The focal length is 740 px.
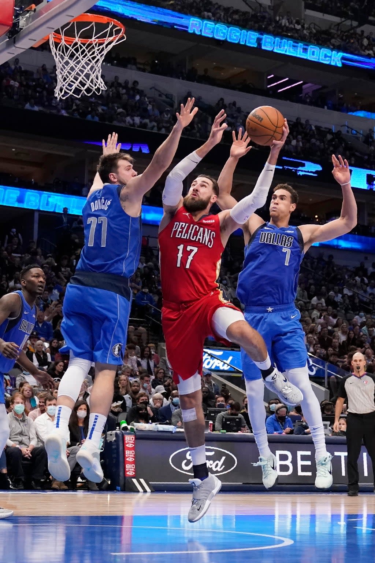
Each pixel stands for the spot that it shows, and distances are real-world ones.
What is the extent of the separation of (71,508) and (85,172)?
2676 centimetres

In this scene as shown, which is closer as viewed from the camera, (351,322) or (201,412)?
(201,412)

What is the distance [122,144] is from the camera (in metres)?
29.9

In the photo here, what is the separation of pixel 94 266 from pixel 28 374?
1054 centimetres

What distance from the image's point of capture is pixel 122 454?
12.2 m

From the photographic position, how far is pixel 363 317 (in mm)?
28734

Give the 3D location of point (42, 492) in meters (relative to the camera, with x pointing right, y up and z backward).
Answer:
(-2.26, -3.28, -11.48)

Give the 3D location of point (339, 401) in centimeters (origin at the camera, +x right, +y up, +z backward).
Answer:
(265, -210, -1288)

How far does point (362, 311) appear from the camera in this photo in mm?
30391

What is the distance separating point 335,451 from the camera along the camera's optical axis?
46.2 feet

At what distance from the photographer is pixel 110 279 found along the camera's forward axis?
6137 mm

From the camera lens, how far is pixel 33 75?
1110 inches

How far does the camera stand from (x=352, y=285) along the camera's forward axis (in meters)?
32.5

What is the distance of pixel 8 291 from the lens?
65.5 ft

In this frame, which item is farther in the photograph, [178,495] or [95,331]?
[178,495]

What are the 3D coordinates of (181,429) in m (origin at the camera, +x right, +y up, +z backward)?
(-0.12, -2.67, -13.39)

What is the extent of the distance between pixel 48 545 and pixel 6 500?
4.91m

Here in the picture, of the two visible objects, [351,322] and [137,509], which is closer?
[137,509]

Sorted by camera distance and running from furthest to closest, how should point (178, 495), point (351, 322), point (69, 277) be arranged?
point (351, 322)
point (69, 277)
point (178, 495)

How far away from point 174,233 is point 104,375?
4.91 feet

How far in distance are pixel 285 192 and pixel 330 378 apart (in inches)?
509

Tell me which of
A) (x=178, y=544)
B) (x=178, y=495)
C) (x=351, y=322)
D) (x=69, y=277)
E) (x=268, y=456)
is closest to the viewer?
(x=178, y=544)

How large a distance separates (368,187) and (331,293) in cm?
917
